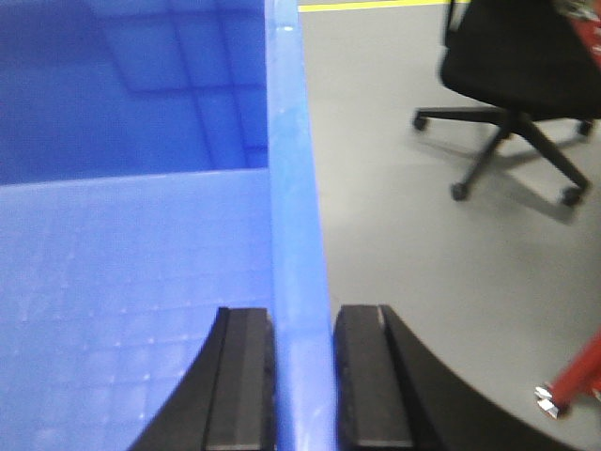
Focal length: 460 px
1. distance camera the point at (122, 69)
0.261m
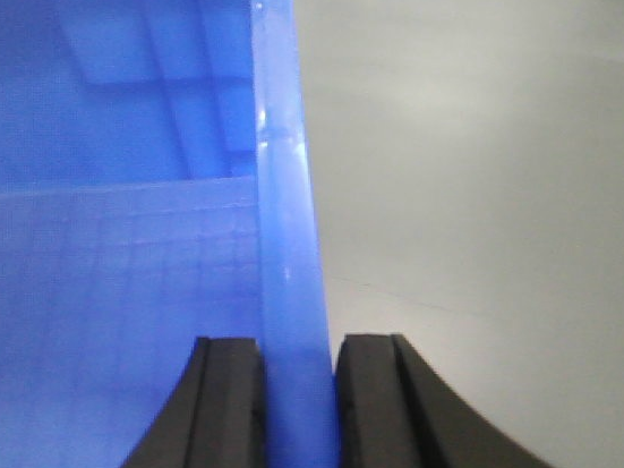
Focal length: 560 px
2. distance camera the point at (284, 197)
0.115m
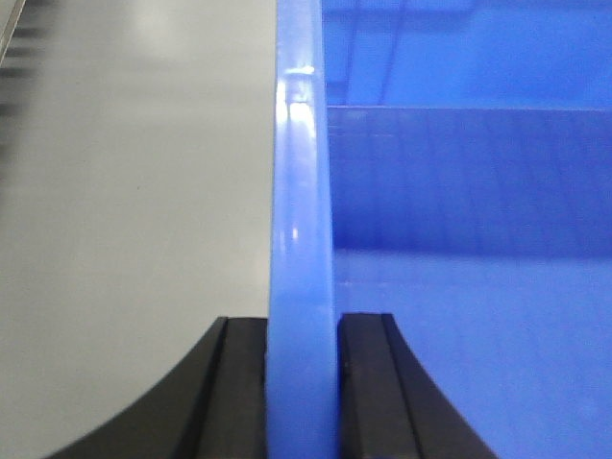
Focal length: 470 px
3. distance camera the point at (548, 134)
0.338m
